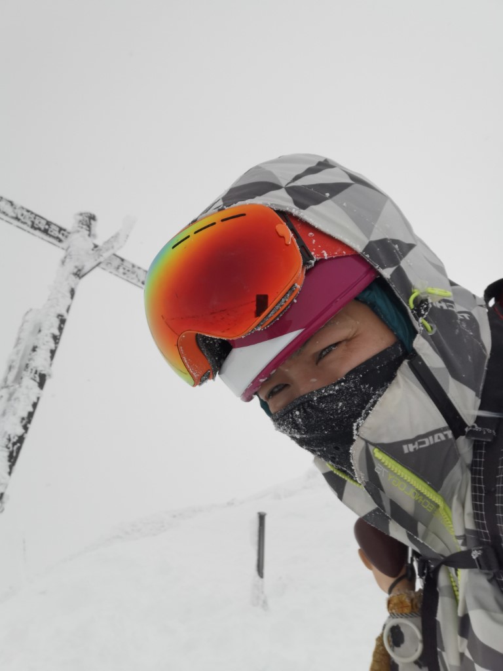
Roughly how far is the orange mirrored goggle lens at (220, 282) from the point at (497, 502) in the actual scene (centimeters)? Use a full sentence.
From the orange mirrored goggle lens at (220, 282) to the point at (497, 502) it is 28.1 centimeters.

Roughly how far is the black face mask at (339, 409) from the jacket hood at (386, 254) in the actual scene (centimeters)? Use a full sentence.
From the black face mask at (339, 409) to the jacket hood at (386, 254) it is 15.0 centimeters.

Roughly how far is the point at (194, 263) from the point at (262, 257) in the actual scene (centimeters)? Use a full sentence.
From the point at (194, 263) to the point at (262, 257) it is 6.5 centimeters.

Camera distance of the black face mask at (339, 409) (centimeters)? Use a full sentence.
In this image, the depth of the black face mask at (339, 409) is roughly 46.0 centimeters.

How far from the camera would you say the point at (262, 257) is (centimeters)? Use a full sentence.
The camera sees the point at (262, 257) at a depth of 45.8 centimeters.

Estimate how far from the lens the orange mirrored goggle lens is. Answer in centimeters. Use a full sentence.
Seen from the camera, the orange mirrored goggle lens lies at a depth of 46.0 centimeters.

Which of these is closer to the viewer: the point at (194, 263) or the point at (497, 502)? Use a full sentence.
Between the point at (194, 263) and the point at (497, 502), the lens is nearest to the point at (497, 502).

